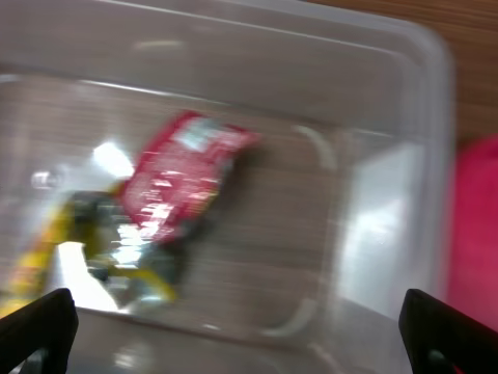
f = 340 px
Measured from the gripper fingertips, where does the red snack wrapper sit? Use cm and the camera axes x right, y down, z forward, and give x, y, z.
[-4.2, -3.2, 11.1]

